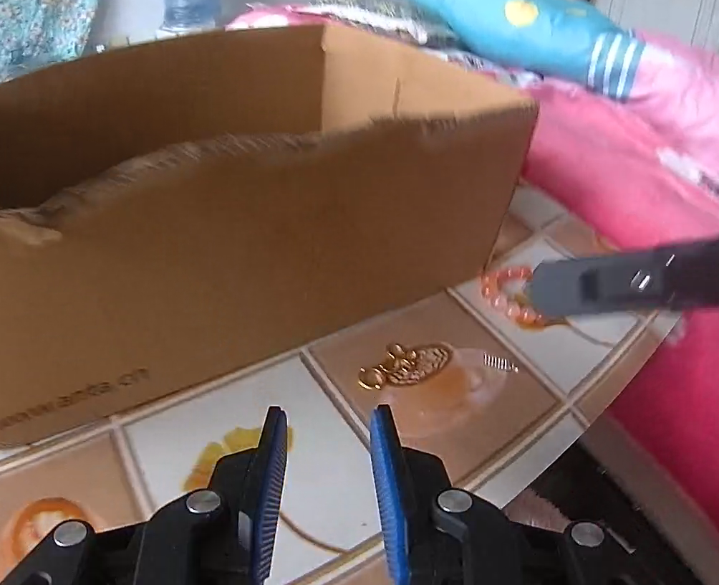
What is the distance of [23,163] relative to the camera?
0.246 metres

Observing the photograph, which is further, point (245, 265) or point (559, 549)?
point (245, 265)

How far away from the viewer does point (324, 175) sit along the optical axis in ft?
0.498

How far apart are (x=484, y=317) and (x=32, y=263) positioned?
0.719 feet

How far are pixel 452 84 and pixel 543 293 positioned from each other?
0.525 feet

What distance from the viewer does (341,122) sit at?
1.159 ft

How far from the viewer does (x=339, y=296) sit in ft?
0.670

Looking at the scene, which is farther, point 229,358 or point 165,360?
point 229,358

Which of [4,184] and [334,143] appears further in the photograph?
[4,184]

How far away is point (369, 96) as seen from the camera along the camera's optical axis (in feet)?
1.014

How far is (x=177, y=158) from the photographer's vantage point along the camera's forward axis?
0.116 metres

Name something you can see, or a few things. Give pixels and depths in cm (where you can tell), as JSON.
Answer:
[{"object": "small metal spring", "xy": [500, 363], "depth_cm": 21.9}, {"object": "gold chain", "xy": [402, 363]}, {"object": "tiled table", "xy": [198, 456], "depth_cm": 16.3}, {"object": "pink quilt", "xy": [685, 165], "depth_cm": 44.6}, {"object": "blue pillow", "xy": [513, 14], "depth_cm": 59.5}, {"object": "orange bead bracelet", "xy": [513, 294]}]

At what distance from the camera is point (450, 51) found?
0.674 metres

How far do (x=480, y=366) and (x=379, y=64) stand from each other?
0.711 feet

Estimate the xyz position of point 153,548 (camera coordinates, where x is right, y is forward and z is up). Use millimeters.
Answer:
(-34, 59, -43)

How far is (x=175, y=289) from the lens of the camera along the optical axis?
14.8cm

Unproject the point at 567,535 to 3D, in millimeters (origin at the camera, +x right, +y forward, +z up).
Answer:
(39, 65, -44)

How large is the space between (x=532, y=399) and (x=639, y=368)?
0.086 metres
